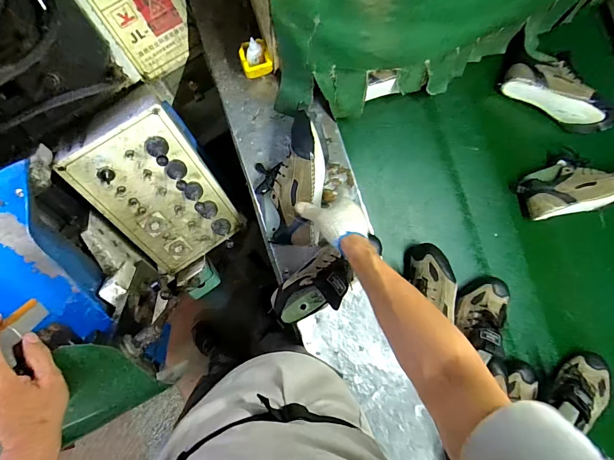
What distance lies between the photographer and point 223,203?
0.820 meters

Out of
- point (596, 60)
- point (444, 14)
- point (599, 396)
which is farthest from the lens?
point (596, 60)

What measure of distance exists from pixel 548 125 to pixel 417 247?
0.449m

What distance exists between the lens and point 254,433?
36.9cm

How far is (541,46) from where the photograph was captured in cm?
94.6

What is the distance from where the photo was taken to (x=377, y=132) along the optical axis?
83.3cm

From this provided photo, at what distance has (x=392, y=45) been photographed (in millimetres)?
706

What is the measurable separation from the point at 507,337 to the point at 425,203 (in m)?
0.390

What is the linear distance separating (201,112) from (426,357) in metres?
1.125

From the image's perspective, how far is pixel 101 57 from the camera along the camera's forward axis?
0.721m

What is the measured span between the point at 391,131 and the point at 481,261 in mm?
393

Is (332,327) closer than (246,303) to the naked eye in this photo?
Yes

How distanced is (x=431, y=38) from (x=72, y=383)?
2.798 feet

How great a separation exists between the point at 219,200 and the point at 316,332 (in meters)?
0.372

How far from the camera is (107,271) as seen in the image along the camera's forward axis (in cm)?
66.5

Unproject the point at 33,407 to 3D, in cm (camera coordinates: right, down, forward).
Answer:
(-30.7, 19.9, 39.3)

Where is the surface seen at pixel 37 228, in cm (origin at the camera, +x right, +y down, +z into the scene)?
(-43.1, -0.3, 56.0)

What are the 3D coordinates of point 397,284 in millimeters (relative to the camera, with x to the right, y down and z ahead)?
(130, 79, 503)

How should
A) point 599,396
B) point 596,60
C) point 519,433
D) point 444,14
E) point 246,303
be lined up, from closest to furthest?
point 519,433 → point 444,14 → point 599,396 → point 596,60 → point 246,303

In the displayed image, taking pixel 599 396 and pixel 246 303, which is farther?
pixel 246 303

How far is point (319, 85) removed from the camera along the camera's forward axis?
738 mm

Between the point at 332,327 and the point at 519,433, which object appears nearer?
the point at 519,433

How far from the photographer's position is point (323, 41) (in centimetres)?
64.0
